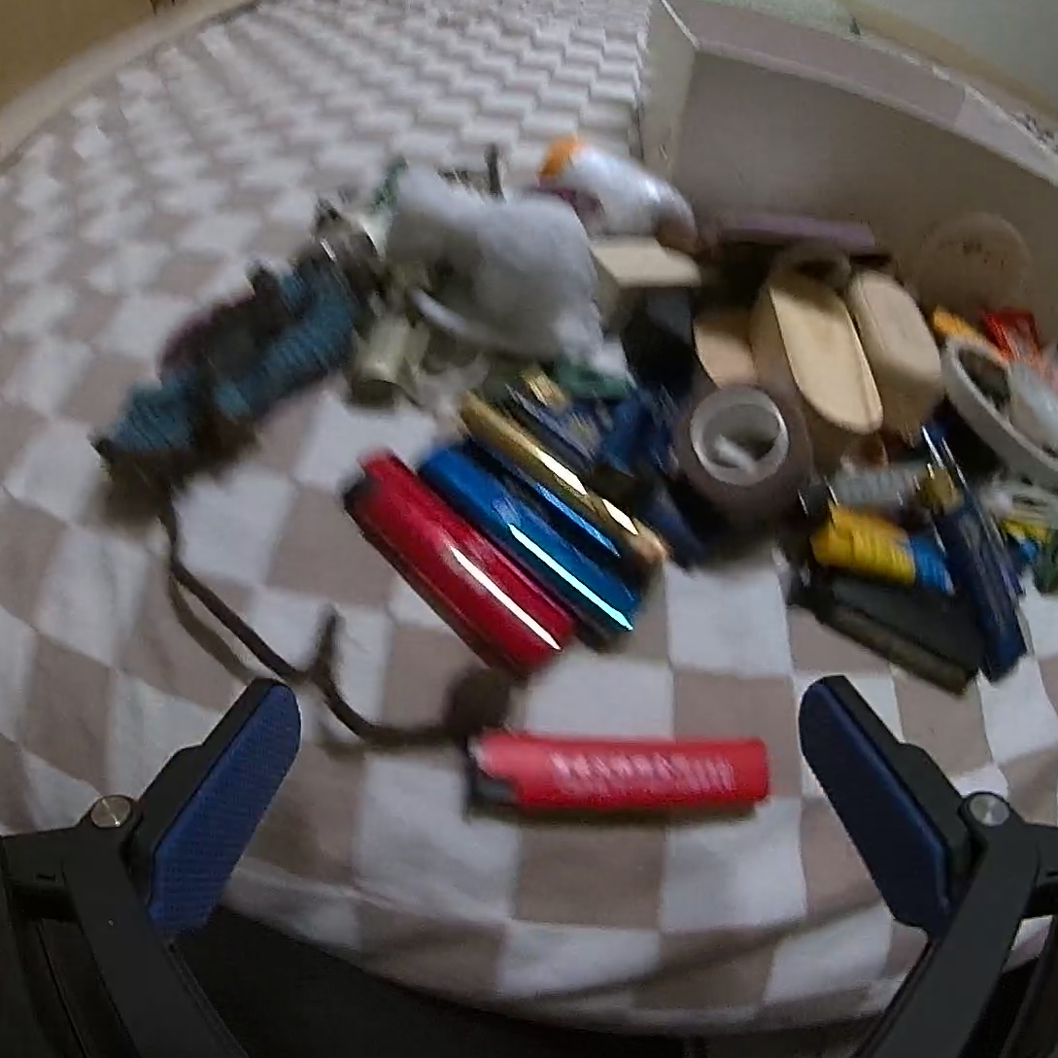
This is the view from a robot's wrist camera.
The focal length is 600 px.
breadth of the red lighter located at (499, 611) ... 2.3 cm
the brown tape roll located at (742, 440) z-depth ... 18.3 cm
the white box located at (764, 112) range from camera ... 21.7 cm
